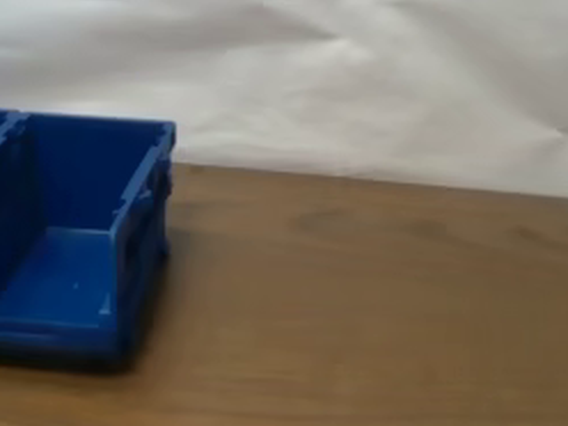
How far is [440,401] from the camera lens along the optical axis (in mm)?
379

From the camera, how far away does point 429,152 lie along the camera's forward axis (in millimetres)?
609

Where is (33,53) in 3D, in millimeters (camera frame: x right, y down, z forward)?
(-194, -122, 594)

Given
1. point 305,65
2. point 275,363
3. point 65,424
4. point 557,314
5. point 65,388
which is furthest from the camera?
point 305,65

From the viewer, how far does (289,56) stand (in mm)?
580

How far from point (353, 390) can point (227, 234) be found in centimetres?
17.9

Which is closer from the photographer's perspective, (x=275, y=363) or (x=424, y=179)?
(x=275, y=363)

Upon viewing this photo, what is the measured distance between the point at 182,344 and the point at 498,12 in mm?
338

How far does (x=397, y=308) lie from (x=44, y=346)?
0.684ft

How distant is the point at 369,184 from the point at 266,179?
85mm

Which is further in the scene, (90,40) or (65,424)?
(90,40)

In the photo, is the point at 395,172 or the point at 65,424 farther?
the point at 395,172

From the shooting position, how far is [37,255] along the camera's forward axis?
1.557 ft

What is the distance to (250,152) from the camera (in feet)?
2.035

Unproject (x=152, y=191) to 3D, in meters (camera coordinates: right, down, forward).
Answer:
(-0.070, -0.011, 0.403)

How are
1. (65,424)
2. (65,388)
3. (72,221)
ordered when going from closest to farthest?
(65,424) < (65,388) < (72,221)

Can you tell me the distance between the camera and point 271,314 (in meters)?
0.440

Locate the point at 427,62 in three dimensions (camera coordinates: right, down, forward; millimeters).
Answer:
(109, -113, 576)

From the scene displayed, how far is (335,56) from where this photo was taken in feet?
1.896

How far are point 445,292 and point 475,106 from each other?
0.180 metres

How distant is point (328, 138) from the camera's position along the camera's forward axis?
610mm

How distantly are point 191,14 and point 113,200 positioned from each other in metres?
0.164

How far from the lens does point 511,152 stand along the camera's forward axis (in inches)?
23.80
